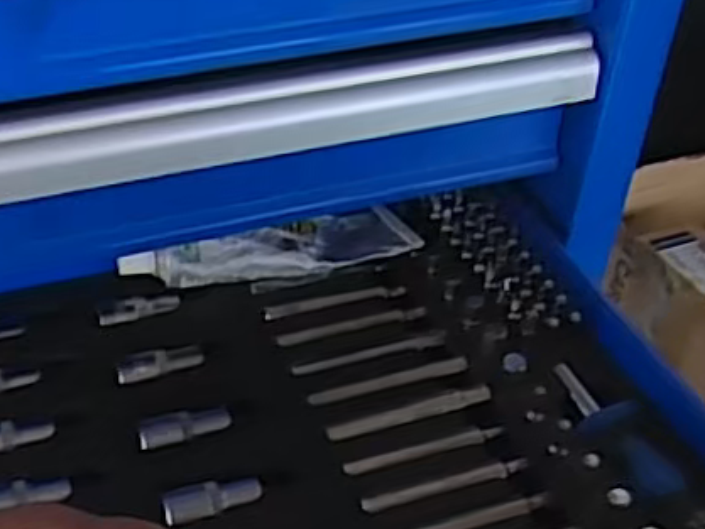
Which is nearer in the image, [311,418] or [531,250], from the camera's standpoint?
[311,418]

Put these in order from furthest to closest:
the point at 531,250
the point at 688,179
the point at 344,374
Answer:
the point at 688,179 → the point at 531,250 → the point at 344,374

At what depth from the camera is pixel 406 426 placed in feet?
1.35

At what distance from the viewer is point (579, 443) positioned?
0.40 metres

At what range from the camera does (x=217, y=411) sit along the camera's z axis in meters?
0.41

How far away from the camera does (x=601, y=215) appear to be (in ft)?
1.64

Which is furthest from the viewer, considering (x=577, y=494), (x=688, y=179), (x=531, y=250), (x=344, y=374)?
(x=688, y=179)

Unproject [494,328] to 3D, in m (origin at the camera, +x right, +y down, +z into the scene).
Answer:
(0.062, 0.028, 0.448)

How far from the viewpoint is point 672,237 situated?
3.668 feet

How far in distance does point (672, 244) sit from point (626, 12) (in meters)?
0.72

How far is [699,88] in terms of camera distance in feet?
4.57

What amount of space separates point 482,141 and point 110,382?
8.17 inches

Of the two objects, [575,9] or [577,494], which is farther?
[575,9]

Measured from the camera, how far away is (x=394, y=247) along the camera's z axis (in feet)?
1.61

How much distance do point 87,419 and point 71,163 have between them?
0.339 feet

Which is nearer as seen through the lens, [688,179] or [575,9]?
[575,9]

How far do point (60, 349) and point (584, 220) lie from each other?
253mm

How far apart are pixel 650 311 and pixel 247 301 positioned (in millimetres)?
689

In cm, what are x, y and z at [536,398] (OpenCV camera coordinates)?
(7.7, 5.6, 42.5)

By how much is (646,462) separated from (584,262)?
0.14 m

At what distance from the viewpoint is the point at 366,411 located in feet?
1.37

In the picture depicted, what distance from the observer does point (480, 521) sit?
1.240 ft

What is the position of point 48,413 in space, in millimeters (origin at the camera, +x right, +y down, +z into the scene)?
(-124, 61, 409)
